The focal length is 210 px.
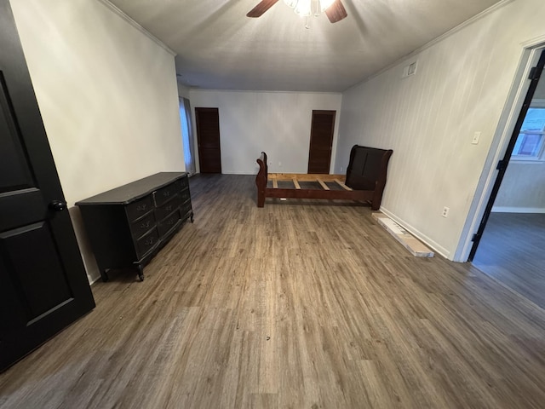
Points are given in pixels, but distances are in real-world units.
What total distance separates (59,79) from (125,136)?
0.73 meters

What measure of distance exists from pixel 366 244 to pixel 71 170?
3.08 m

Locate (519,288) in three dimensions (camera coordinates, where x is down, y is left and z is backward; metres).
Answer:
(0.77, -2.28, -1.94)

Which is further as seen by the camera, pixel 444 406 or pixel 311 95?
pixel 311 95

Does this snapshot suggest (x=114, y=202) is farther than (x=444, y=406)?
Yes

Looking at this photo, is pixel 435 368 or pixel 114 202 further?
pixel 114 202

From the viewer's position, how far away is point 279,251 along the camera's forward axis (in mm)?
2484

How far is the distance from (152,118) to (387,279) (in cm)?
334

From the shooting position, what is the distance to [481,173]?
2.04 m

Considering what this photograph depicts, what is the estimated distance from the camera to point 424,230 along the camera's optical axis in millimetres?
2723

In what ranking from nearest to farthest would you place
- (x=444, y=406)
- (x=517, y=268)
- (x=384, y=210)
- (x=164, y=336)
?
(x=444, y=406)
(x=164, y=336)
(x=517, y=268)
(x=384, y=210)

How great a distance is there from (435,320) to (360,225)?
69.2 inches

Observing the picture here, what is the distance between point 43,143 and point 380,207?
166 inches

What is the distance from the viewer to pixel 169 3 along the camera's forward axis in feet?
6.34

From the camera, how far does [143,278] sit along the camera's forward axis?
77.3 inches

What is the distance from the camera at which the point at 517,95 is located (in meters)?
1.80

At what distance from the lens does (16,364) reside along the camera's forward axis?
124 cm

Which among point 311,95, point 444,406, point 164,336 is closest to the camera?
point 444,406

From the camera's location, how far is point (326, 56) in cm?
318

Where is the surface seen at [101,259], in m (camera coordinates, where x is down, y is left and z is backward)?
(0.49, 1.51, -1.86)

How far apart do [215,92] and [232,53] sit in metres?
3.36

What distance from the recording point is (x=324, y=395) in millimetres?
1119

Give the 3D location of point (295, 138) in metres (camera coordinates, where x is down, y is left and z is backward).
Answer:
(-2.04, -0.70, -6.51)
